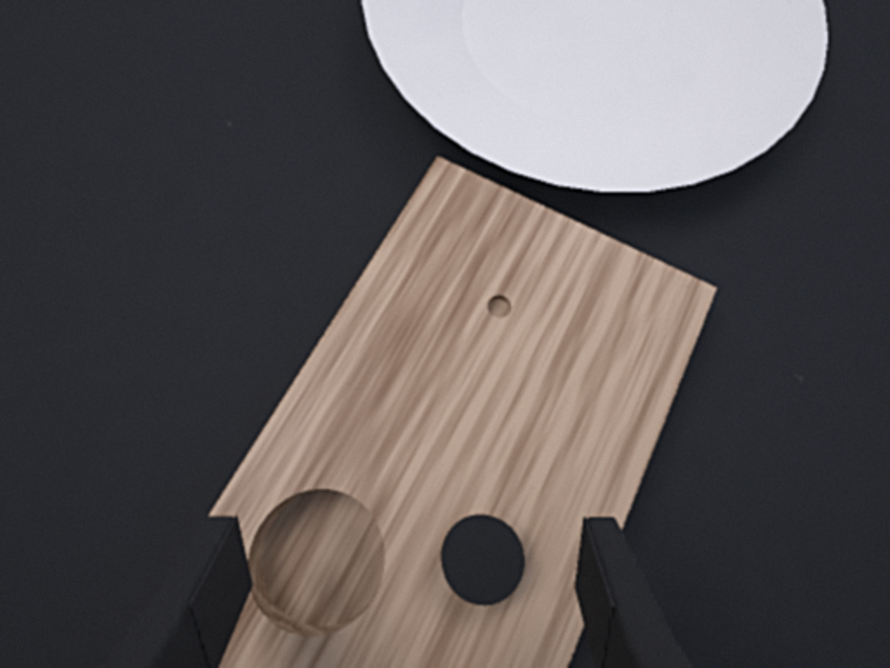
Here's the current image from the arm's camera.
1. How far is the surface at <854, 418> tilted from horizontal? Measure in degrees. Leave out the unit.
0
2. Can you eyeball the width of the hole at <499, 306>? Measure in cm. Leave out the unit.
0.8
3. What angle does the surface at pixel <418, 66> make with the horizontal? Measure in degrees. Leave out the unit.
22
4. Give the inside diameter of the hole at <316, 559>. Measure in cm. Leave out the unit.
3.7
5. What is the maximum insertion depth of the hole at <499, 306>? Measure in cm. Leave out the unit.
0.4
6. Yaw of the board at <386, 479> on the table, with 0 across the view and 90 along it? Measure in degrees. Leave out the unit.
62
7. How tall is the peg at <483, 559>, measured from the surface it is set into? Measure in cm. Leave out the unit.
0.7
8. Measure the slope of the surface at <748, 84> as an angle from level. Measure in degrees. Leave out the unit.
22
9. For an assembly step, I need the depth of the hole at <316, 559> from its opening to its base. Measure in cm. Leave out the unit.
1.2
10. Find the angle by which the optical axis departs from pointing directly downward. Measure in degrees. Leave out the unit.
18
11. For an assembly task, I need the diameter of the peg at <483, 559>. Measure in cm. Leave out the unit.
2.2
